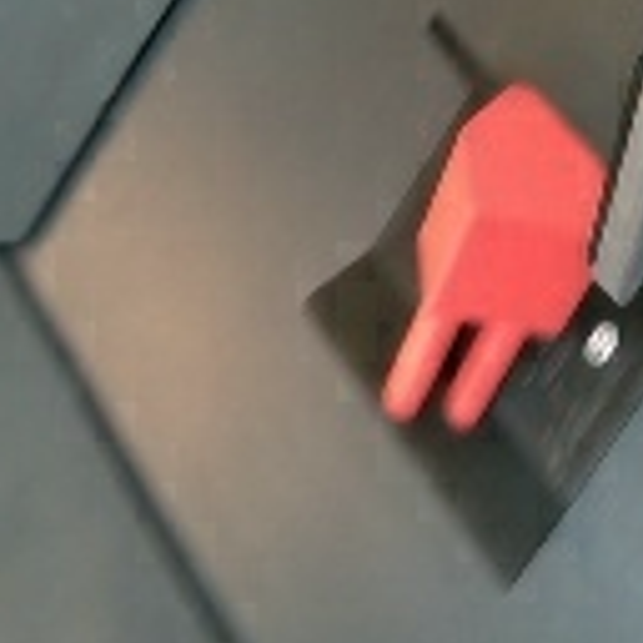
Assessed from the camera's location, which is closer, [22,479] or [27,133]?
[22,479]

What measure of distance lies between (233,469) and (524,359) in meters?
0.147

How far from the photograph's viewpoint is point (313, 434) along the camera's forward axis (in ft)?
1.220

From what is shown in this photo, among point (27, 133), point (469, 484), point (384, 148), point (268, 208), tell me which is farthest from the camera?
point (27, 133)

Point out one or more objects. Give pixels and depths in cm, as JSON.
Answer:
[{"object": "fixture", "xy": [534, 454], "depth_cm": 32.2}]

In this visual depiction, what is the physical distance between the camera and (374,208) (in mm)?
363

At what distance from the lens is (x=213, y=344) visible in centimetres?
39.7

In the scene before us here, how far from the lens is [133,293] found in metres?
0.418

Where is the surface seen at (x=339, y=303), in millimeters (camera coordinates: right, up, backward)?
(8, 6, -338)

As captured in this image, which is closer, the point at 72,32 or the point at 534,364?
the point at 534,364

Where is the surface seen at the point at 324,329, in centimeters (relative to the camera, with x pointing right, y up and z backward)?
(0.2, -0.2, -33.4)

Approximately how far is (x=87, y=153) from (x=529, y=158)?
0.271 meters

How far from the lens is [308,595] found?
37.0cm

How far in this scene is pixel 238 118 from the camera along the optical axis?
0.396 meters

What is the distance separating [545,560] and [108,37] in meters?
0.288

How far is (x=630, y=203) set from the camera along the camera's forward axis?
122 millimetres

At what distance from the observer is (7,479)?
15.64 inches

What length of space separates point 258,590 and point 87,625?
0.247 ft
